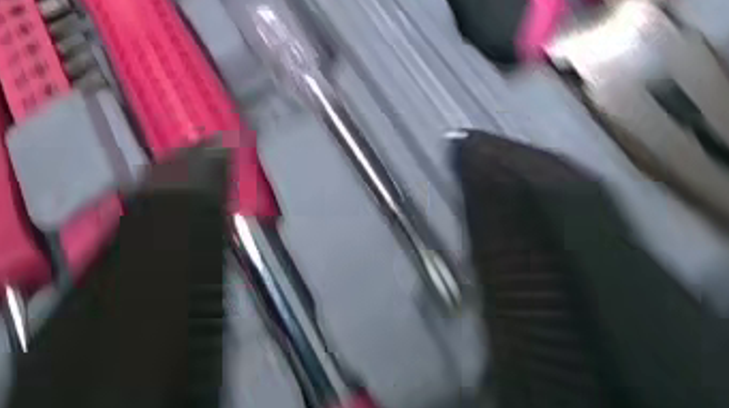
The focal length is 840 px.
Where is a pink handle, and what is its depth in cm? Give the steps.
Location: (178, 99)
Edges: (127, 101), (206, 57)
Apparent size = √((206 − 127)² + (101 − 57)²) = 90 px
True size ≈ 2.2 cm
Distance from the camera = focal length × true size ÷ apparent size = 840 × 2.2 ÷ 90 = 20.5 cm
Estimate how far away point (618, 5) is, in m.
0.177
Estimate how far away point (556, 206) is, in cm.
7.6
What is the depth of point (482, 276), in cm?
9.2
